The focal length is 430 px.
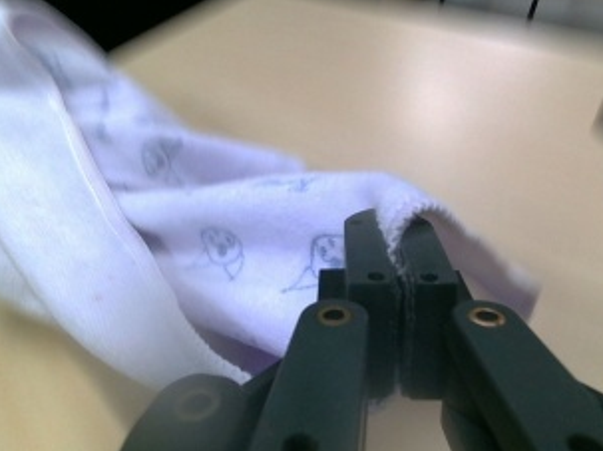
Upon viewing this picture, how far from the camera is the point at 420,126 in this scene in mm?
374

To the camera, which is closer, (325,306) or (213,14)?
(325,306)

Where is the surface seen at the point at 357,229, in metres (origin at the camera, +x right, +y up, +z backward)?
(0.013, -0.001, -0.098)

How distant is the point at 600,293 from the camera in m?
0.233

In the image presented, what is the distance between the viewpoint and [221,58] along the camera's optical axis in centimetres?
55.9

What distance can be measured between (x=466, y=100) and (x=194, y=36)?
0.419 metres

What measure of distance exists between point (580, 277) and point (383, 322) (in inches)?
8.81

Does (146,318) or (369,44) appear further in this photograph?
(369,44)

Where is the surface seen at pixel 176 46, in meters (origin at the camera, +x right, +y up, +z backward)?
(-0.173, 0.251, -0.620)

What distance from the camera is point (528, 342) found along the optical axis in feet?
0.197

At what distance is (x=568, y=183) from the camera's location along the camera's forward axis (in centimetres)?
29.1

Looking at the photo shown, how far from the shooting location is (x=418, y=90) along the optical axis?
1.345 ft

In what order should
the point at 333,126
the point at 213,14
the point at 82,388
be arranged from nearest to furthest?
the point at 82,388 → the point at 333,126 → the point at 213,14

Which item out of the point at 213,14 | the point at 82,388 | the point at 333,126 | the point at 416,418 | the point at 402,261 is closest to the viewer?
the point at 402,261

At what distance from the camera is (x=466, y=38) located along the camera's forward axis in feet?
1.495

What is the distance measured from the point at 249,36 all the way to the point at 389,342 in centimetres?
58.1

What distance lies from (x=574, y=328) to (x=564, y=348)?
0.046 feet

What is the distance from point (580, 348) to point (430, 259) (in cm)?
19.1

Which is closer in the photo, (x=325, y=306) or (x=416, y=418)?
(x=325, y=306)

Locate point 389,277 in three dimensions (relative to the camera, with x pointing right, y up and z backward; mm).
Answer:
(16, -10, -79)

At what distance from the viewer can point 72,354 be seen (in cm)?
30.0

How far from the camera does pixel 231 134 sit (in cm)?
43.3

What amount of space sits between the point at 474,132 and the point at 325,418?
348mm
